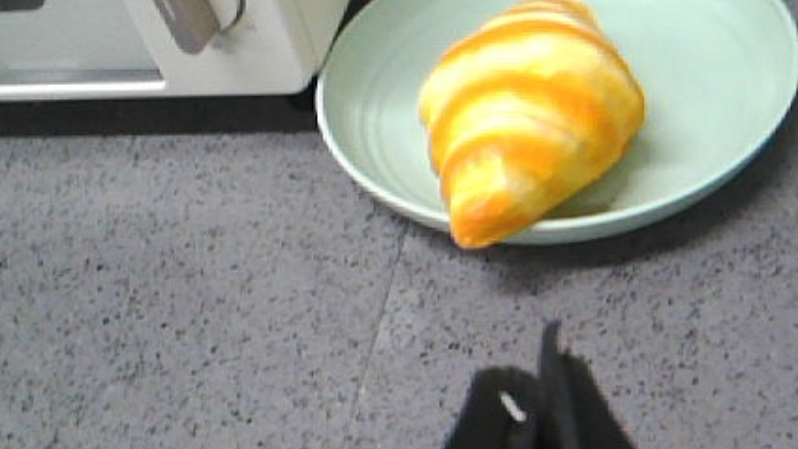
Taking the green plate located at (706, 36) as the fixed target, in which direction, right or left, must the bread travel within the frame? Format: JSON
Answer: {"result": "right"}
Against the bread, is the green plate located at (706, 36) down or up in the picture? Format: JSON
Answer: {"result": "up"}
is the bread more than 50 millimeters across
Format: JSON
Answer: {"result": true}
